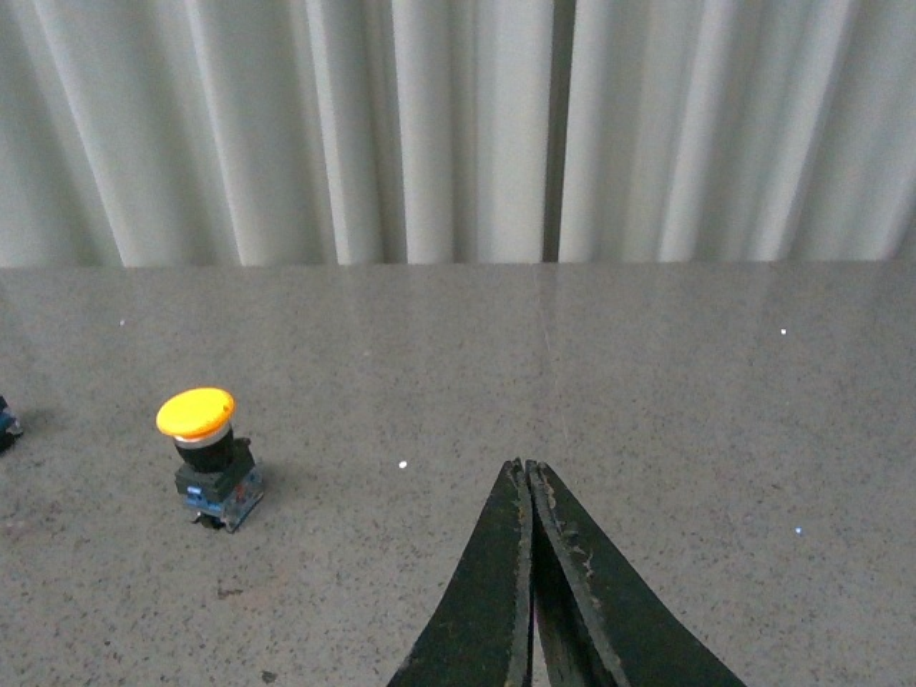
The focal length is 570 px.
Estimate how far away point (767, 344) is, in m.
0.512
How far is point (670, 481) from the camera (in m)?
0.365
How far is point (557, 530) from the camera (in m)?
0.078
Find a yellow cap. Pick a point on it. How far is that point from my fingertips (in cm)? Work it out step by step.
Where the fingertips would meet: at (503, 478), depth ≈ 10.0 cm
Yellow cap: at (192, 414), depth ≈ 30.0 cm
Forward = object depth − fingertip depth = 30.0 − 10.0 = 20.0 cm
Right of the fingertips ≈ -14.8 cm
Down from the fingertips ≈ 1.1 cm
Distance = √(forward² + right² + down²) = √(20.0² + (-14.8)² + 1.1²) = 24.9 cm
